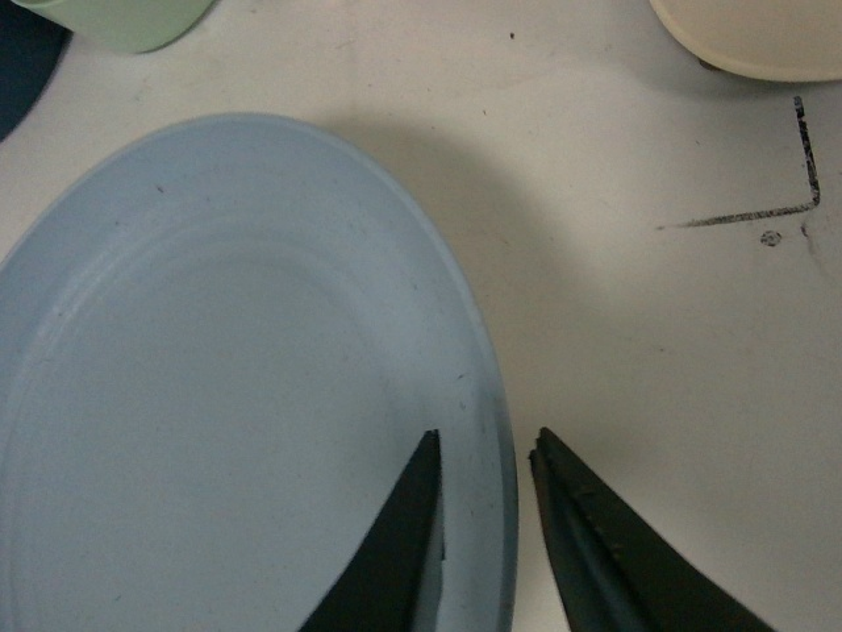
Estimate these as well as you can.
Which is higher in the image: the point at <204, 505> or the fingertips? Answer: the fingertips
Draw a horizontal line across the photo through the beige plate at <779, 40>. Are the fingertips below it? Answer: yes
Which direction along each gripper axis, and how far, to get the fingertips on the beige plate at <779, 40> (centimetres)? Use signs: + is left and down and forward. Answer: (-7.9, -6.6, 6.8)
